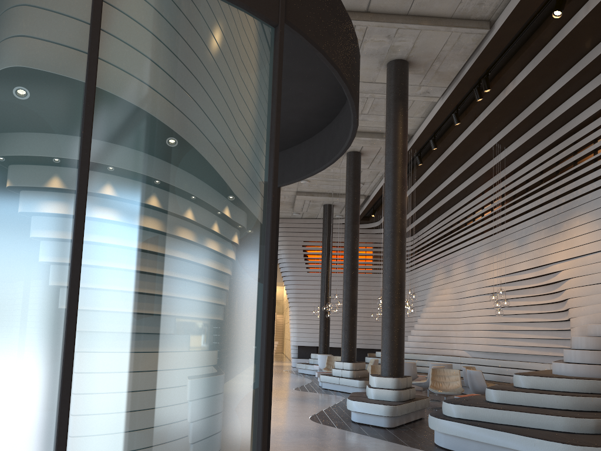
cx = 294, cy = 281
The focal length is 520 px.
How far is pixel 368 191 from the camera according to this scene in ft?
56.1

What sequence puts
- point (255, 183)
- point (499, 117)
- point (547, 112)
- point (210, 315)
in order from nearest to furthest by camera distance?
point (210, 315) → point (255, 183) → point (547, 112) → point (499, 117)

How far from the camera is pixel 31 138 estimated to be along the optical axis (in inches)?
54.3

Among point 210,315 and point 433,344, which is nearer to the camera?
point 210,315

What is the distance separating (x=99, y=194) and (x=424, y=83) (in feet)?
30.3

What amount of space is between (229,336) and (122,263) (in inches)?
15.8

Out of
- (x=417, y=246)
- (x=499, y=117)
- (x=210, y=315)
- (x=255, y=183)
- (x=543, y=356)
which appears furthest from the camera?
(x=417, y=246)

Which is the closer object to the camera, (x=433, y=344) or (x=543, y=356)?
(x=543, y=356)

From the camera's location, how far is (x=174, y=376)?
4.96 feet

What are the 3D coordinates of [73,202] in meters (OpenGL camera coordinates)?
(-0.60, 0.22, -1.41)

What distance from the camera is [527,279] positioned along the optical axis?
11.2 m

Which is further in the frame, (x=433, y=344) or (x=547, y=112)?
(x=433, y=344)

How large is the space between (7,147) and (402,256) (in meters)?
7.49

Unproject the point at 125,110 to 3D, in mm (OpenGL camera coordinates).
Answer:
(-487, 493, -1489)

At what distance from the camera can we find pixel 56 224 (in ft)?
4.54

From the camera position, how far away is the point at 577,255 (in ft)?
30.1

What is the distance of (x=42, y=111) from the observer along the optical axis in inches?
54.9

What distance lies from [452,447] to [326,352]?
11.8 m

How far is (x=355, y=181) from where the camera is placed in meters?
13.0

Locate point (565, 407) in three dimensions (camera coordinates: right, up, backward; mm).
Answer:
(3153, -1469, -6020)

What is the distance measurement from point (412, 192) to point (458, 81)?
6464 mm

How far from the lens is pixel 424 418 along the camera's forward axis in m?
8.75

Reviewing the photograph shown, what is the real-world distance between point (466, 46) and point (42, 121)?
8384 mm
